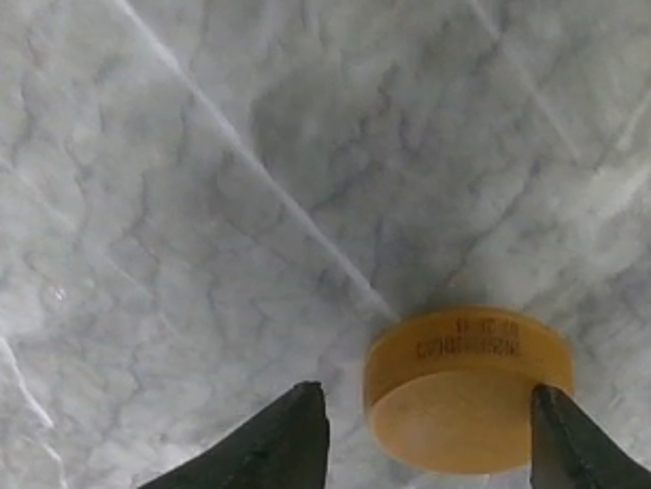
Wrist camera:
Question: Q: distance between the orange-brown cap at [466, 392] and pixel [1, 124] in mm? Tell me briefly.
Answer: About 84 mm, straight-line.

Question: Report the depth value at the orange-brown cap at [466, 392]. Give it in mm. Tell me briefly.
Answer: Its depth is about 145 mm.

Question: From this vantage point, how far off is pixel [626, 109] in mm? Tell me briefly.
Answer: The depth is 113 mm.

